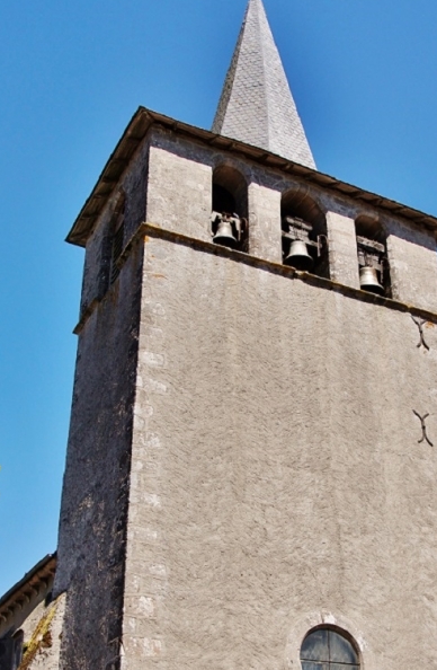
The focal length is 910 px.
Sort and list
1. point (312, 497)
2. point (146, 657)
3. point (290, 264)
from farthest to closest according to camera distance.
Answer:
1. point (290, 264)
2. point (312, 497)
3. point (146, 657)

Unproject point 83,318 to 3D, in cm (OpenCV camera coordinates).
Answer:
(-243, -28, 1682)

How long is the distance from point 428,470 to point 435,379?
5.92 ft

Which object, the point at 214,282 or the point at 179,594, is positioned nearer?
the point at 179,594

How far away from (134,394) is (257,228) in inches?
162

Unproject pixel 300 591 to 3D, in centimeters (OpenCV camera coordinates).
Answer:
(111, 349, 1212)

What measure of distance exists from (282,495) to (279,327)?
2.84m

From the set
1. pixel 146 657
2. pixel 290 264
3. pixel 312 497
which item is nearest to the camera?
pixel 146 657

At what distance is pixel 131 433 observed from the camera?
40.5 feet

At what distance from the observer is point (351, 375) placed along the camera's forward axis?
14517mm

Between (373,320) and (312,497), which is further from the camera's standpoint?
(373,320)

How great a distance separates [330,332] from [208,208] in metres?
2.83

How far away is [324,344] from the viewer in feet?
47.6

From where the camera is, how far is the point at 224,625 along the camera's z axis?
11377 mm

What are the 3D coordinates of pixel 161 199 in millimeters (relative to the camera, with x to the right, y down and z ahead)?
(-887, -2130, 14776)

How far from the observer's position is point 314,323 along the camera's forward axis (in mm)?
14675

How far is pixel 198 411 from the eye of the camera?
42.4ft

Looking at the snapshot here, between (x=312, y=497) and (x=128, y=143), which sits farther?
(x=128, y=143)

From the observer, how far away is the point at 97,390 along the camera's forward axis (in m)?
14.8

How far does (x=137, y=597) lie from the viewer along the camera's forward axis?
36.4ft

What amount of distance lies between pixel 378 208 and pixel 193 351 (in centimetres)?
563

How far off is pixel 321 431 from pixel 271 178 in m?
4.92

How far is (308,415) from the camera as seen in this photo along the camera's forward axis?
1367 cm
